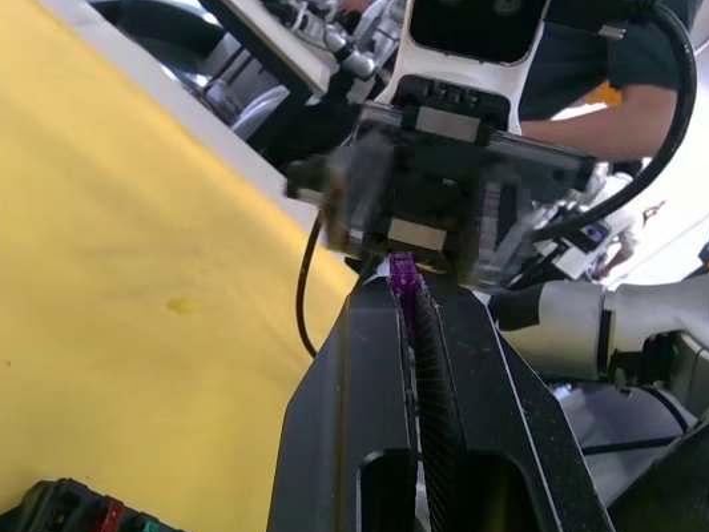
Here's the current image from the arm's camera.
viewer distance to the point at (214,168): 556mm.
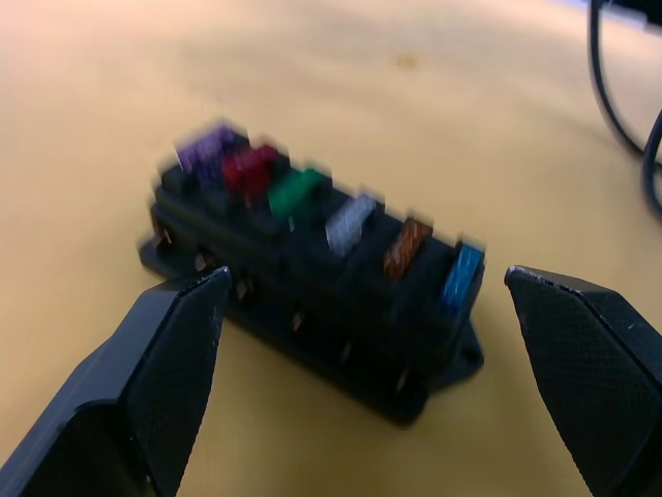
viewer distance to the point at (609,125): 236mm.
